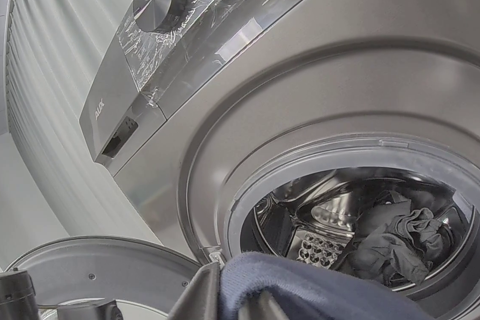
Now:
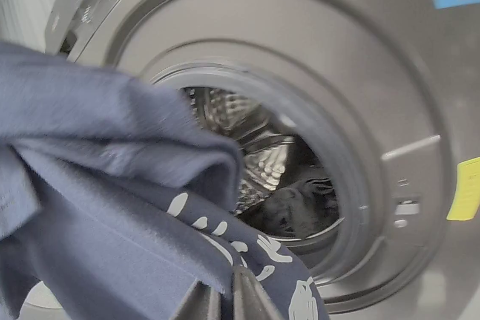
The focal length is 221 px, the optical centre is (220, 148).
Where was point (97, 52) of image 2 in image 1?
[174, 143]
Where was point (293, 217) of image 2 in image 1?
[401, 264]
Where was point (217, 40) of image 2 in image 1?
[357, 114]
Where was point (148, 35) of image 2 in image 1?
[253, 116]
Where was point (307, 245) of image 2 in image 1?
[427, 288]
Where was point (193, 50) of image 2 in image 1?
[323, 128]
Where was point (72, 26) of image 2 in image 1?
[131, 112]
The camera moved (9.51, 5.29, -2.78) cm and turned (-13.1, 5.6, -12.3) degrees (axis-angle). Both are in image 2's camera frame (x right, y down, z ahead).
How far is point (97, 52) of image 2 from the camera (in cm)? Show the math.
In image 1: (174, 143)
Lens distortion: too large to triangulate
Depth by eye: about 25.5 cm
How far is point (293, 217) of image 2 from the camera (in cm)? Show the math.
In image 1: (401, 264)
Lens distortion: too large to triangulate
Depth by eye: about 35.5 cm
